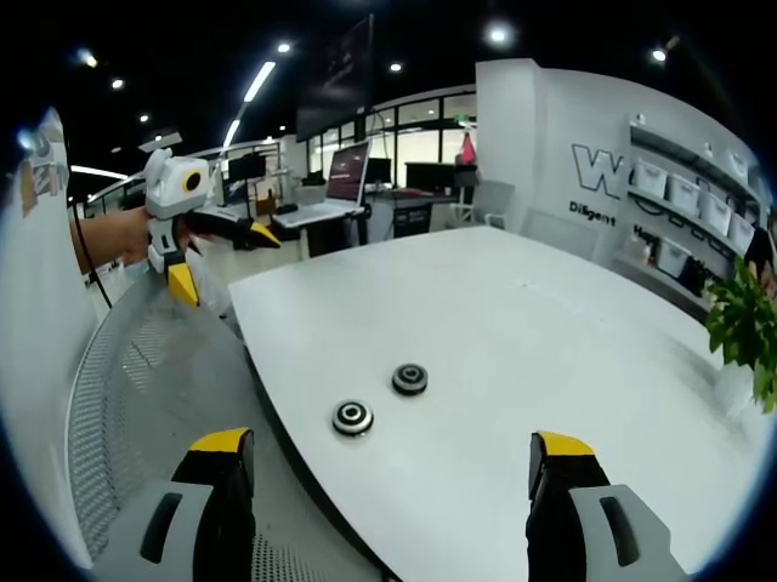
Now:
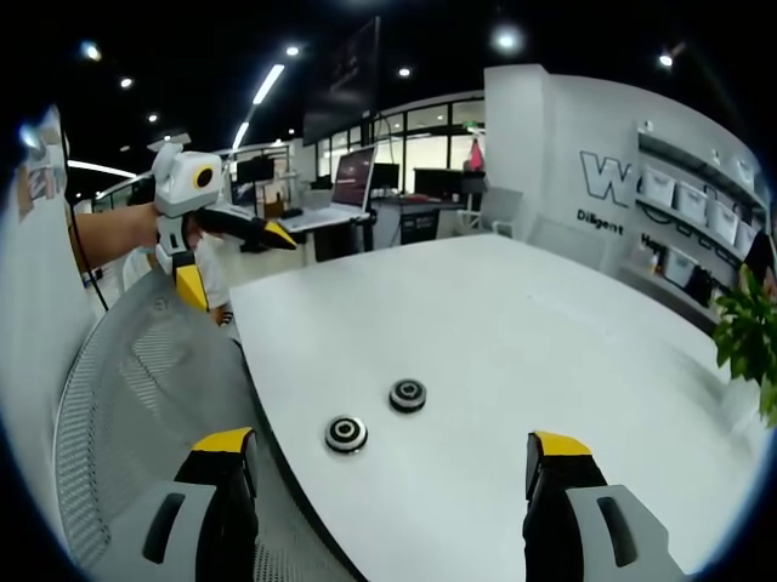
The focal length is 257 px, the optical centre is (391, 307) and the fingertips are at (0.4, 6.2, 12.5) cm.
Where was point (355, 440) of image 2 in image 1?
[362, 423]
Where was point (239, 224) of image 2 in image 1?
[226, 226]
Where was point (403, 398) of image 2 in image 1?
[406, 381]
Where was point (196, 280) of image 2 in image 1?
[187, 278]
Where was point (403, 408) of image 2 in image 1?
[406, 391]
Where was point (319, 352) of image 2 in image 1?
[321, 341]
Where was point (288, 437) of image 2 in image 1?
[296, 422]
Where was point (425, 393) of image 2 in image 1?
[426, 377]
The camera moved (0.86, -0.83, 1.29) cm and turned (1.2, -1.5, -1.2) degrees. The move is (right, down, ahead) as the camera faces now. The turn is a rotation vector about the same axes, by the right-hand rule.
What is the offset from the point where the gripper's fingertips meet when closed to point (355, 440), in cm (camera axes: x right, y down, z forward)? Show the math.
Same point in image 1: (362, 423)
Lens distortion: small
With the camera's turn undone = (362, 423) rotated by (-1.2, 1.5, 1.2) degrees = (366, 429)
Disparity in x = 366 − 355 = 11 px
Pixels from centre = 366 − 391 = -25 px
Depth = (focal length × move right − pixels from centre × move ahead) ÷ disparity = (257 × 0.86 − (-25) × 1.29) ÷ 11 = (221.02 − (-32.25)) ÷ 11 = 253.27 ÷ 11 = 23.0 cm
Right of the camera ≈ -3.6 cm
Down from the camera ≈ 13.3 cm
Offset = (right, down, depth) − fingertips = (-3.6, 13.3, 23.0) − (0.4, 6.2, 12.5) = (-4.0, 7.1, 10.5) cm
Between the fingers? no
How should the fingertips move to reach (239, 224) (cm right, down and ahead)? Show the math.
Same point in image 1: (226, 226)
Lens distortion: too large to triangulate
Depth by eye ≈ 24.7 cm
Right of the camera ≈ -17.4 cm
Down from the camera ≈ -9.5 cm
Offset = (right, down, depth) − fingertips = (-17.4, -9.5, 24.7) − (0.4, 6.2, 12.5) = (-17.8, -15.7, 12.2) cm
Between the fingers? no
